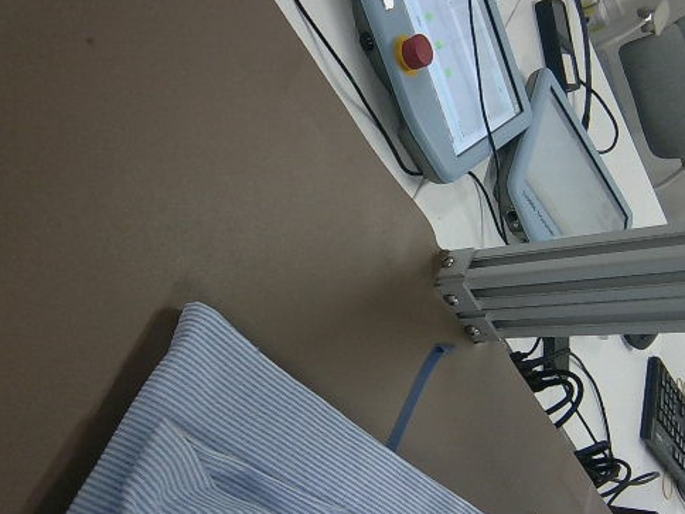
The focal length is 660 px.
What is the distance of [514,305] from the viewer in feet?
1.410

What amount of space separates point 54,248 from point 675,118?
219.5 centimetres

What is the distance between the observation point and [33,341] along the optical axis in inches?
9.91

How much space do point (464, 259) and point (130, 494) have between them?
0.269 metres

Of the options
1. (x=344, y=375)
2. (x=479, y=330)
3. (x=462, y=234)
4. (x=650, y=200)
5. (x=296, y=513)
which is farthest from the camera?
(x=650, y=200)

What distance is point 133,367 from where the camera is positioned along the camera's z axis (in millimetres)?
284

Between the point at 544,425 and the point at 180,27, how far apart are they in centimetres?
42.3

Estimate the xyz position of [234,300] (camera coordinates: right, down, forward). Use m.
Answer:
(-0.054, 0.022, 0.329)

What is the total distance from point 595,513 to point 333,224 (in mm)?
409

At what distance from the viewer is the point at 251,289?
0.337m

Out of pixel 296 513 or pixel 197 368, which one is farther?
pixel 296 513

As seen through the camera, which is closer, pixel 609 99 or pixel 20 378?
pixel 20 378

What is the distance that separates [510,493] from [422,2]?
443 millimetres

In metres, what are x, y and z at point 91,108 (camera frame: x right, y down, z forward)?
(-0.108, -0.064, 0.281)

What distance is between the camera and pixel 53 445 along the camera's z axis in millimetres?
253

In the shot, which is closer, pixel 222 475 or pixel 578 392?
pixel 222 475

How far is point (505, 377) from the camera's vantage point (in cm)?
51.3

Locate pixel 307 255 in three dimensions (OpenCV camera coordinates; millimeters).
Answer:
(-20, -1, 369)

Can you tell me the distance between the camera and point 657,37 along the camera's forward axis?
6.512 ft

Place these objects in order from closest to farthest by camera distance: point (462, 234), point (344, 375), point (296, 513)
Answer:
point (296, 513)
point (344, 375)
point (462, 234)

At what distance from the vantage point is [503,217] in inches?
29.33

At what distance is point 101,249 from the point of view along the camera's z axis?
0.278m

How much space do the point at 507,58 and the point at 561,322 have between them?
16.20 inches
